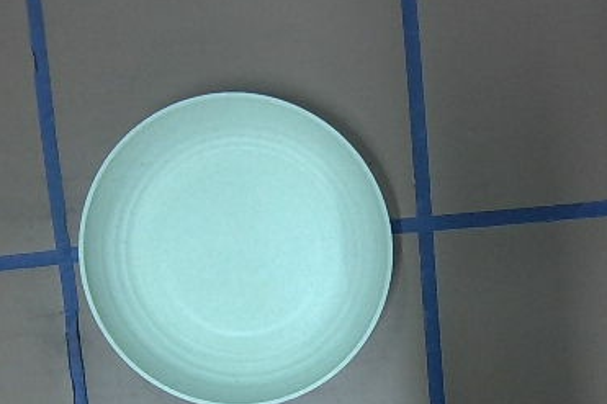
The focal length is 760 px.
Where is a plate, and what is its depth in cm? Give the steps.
Location: (236, 226)
Edges: (124, 139), (347, 362)
Span in pixels = sqrt((347 - 124)^2 + (362 - 139)^2) = 315 px
True span ≈ 20.0 cm
Distance = focal length * true span / span in pixels = 760 * 20.0 / 315 = 48.3 cm
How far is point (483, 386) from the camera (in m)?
0.507
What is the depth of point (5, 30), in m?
0.497
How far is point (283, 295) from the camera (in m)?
0.503
